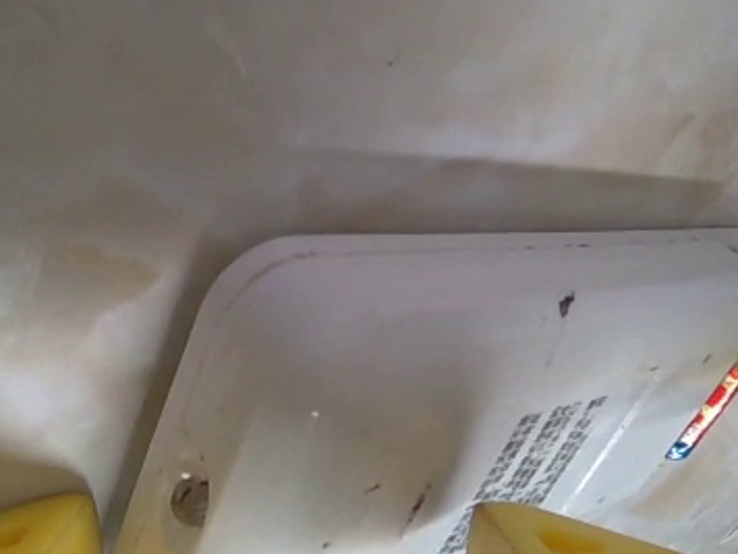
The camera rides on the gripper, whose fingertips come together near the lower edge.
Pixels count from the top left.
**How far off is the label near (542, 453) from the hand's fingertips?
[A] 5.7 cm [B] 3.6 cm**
B

